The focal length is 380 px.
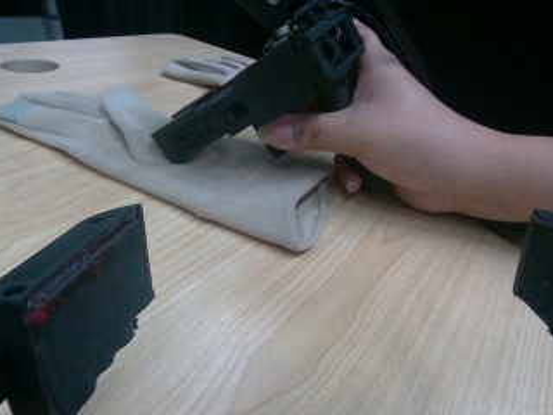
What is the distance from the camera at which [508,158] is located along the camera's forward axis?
0.656ft

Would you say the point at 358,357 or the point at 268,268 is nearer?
the point at 358,357

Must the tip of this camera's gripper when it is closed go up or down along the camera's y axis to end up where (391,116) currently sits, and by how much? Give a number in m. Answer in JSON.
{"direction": "up", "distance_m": 0.057}

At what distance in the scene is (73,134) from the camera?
10.51 inches

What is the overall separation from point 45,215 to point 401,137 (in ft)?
0.63

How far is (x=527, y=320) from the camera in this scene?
0.577 ft

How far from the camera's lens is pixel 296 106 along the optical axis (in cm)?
19.7

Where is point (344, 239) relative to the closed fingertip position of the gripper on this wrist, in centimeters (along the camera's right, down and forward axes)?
(2.3, 1.1, 10.2)

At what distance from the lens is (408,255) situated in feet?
0.69

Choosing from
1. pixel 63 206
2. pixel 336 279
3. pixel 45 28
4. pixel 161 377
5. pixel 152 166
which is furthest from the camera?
pixel 45 28

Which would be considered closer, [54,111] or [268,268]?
[268,268]

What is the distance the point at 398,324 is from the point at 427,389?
1.24 inches

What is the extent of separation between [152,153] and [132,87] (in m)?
0.16

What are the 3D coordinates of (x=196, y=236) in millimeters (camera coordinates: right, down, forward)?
(-42, 15, 201)

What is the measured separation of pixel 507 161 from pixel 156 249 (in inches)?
7.60

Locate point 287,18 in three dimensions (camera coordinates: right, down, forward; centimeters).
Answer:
(0.7, -10.6, 20.9)

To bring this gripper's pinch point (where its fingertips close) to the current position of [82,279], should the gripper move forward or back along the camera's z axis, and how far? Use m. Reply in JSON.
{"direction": "back", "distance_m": 0.044}

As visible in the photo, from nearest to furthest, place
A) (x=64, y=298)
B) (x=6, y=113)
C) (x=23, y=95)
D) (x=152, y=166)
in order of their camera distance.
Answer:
(x=64, y=298) → (x=152, y=166) → (x=6, y=113) → (x=23, y=95)

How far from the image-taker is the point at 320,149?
0.22 m

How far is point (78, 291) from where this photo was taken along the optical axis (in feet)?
0.22

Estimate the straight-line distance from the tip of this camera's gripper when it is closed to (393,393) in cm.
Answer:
7.3

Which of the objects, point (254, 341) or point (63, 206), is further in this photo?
point (63, 206)

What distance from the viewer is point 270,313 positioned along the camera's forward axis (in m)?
0.16

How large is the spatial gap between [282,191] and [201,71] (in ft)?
0.78

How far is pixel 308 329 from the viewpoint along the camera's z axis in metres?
0.16

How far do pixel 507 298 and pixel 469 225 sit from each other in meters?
0.07

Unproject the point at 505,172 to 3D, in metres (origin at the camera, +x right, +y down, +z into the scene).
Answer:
(0.128, -0.020, 0.201)
